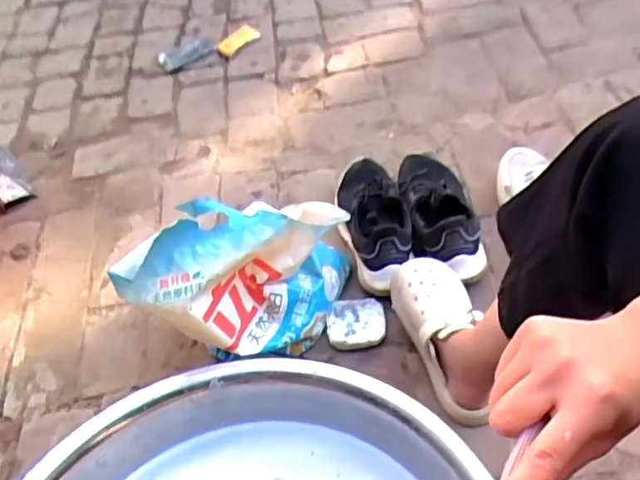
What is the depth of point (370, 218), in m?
0.984
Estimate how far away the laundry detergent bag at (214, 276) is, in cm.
85.1
